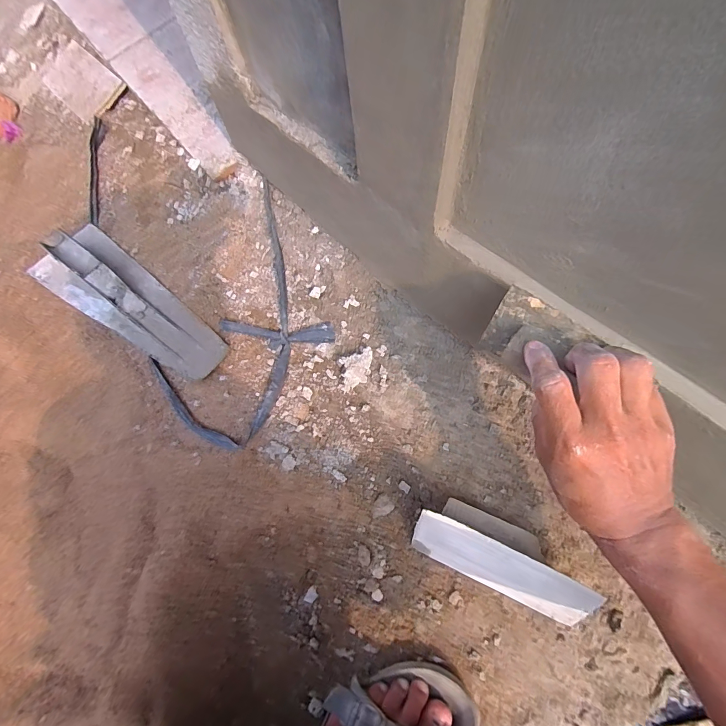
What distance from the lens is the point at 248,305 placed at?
50.6 centimetres

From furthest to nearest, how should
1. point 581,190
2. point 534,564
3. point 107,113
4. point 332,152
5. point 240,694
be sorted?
point 107,113 → point 240,694 → point 332,152 → point 534,564 → point 581,190

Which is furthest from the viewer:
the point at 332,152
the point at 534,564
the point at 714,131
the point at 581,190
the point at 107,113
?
the point at 107,113

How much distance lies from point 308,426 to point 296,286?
182 millimetres

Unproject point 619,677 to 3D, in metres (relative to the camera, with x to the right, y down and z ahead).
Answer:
(0.239, 0.293, 0.356)

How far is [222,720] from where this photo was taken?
410 mm

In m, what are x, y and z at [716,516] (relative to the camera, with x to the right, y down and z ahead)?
(0.311, 0.135, 0.336)

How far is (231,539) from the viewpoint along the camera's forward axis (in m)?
0.43

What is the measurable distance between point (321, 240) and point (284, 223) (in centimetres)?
6.0

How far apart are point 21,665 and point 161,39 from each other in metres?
0.91

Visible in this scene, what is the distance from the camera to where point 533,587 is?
35.2 cm

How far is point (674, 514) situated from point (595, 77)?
0.835 ft

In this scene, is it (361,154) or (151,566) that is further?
(151,566)

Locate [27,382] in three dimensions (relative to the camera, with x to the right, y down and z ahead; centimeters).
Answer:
(-40.6, 2.3, 46.3)

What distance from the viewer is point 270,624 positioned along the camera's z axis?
1.408 feet

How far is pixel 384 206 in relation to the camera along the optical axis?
36.2cm

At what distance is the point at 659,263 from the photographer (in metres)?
0.23

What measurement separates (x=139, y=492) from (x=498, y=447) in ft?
1.37

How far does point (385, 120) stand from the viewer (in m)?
0.28

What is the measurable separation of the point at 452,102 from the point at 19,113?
0.88 meters

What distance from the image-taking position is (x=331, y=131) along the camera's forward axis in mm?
365

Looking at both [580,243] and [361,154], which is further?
[361,154]

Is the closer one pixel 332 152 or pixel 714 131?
pixel 714 131
